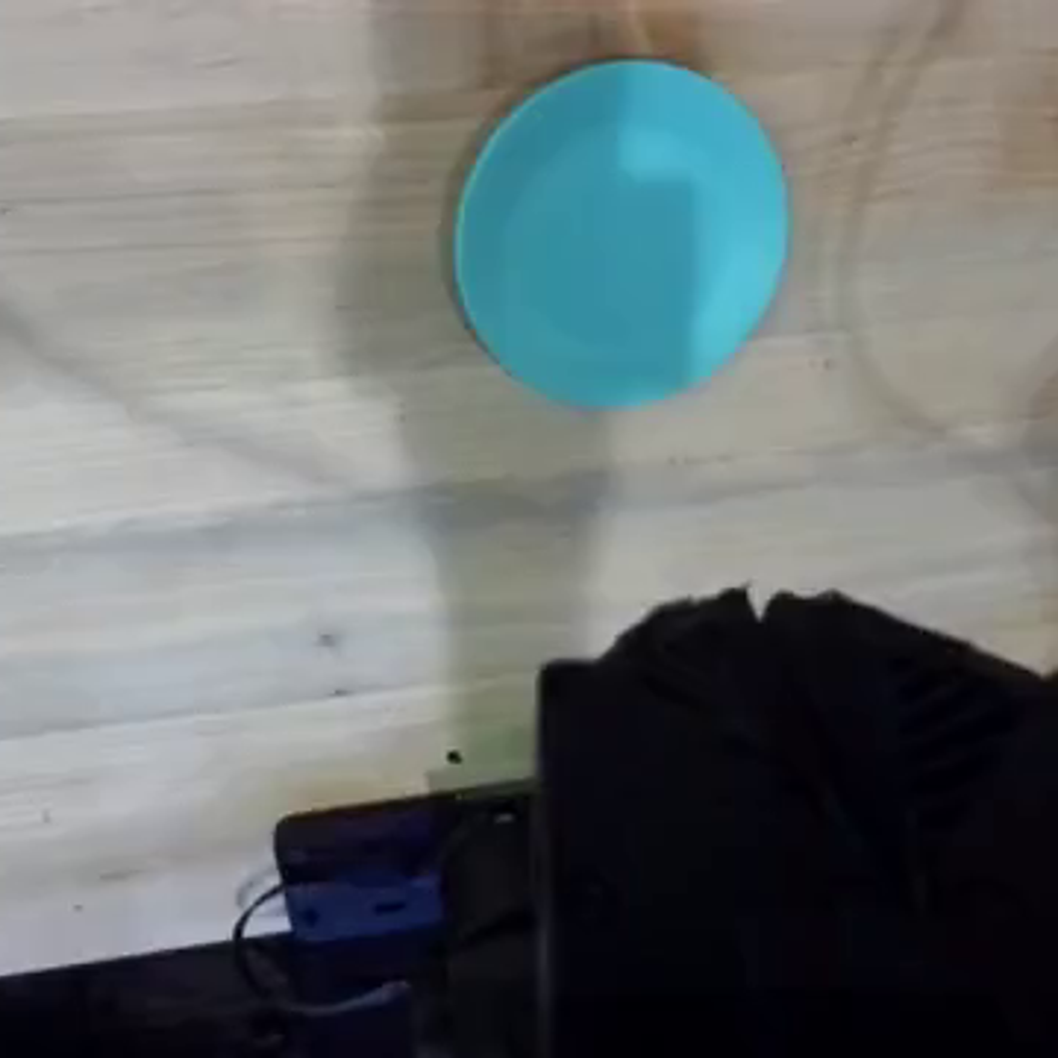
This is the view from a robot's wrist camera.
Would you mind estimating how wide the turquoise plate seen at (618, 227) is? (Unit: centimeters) 11.5 cm
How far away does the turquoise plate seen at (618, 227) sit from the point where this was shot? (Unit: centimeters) 36.2 cm
